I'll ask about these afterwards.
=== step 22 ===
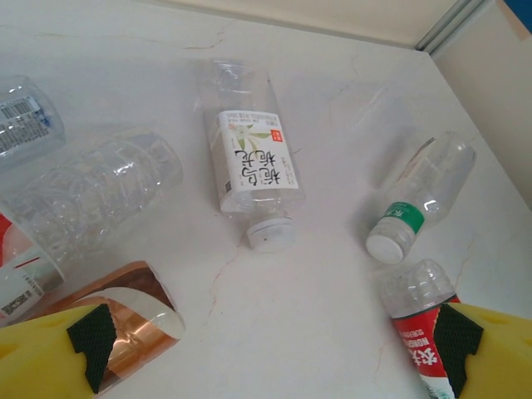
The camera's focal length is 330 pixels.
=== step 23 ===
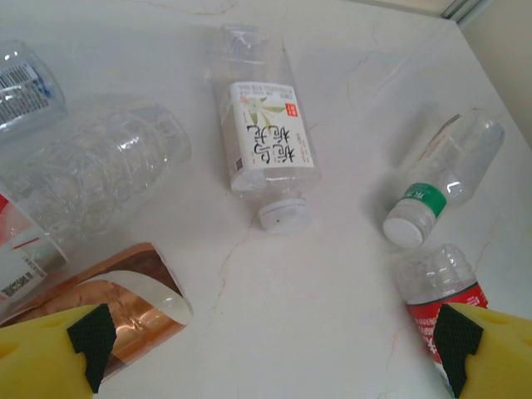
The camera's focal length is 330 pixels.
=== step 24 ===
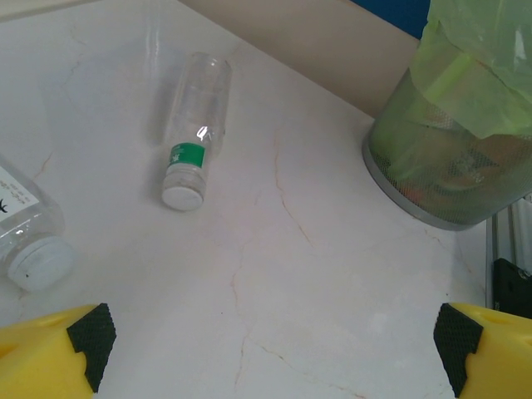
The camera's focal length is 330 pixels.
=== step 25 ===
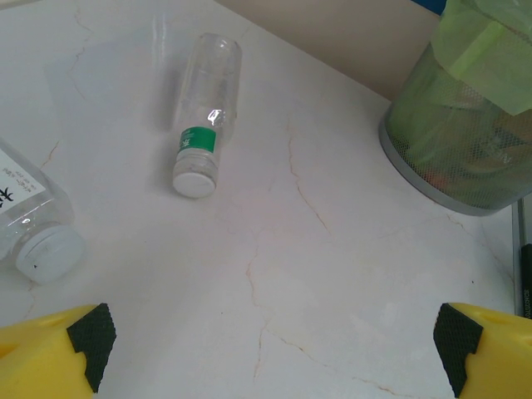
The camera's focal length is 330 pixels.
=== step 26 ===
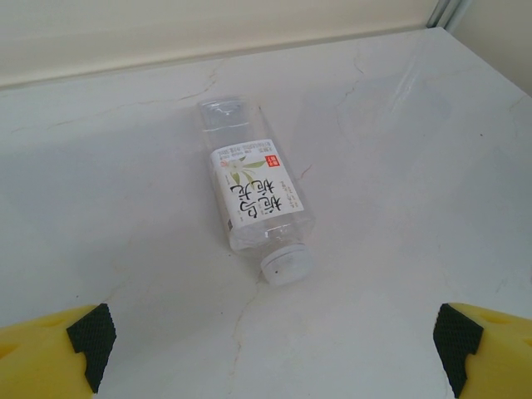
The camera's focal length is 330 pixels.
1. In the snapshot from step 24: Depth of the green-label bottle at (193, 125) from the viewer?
I'd say 33.5 cm.
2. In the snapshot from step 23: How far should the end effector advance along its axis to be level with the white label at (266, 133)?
Estimated 18.8 cm.
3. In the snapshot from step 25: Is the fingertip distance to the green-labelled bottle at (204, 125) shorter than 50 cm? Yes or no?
yes
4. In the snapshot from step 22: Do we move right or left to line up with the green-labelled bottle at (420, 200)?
My answer: right.
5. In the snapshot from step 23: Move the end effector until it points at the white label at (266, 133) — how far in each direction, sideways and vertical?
Roughly 0.3 cm left and 0.6 cm up.
